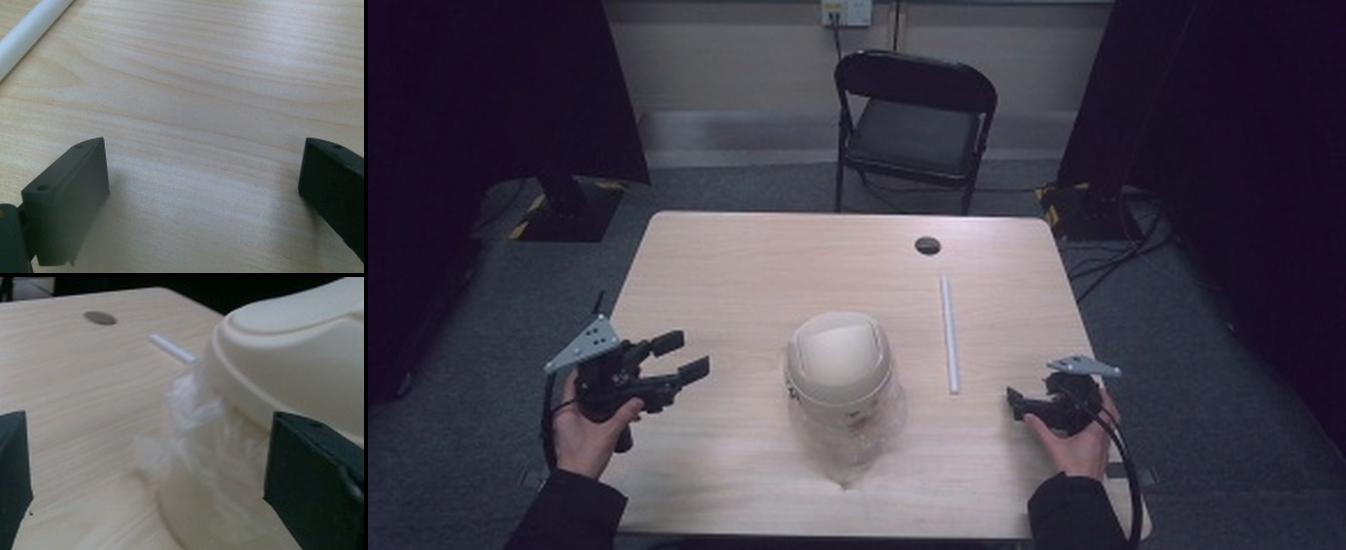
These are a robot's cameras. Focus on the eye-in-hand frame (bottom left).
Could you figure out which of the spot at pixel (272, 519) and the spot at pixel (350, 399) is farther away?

The spot at pixel (272, 519).

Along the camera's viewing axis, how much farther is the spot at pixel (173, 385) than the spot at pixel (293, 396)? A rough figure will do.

6 centimetres.

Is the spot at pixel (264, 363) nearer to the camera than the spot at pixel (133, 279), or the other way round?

The spot at pixel (264, 363).

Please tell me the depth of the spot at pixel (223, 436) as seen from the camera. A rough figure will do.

23 centimetres.

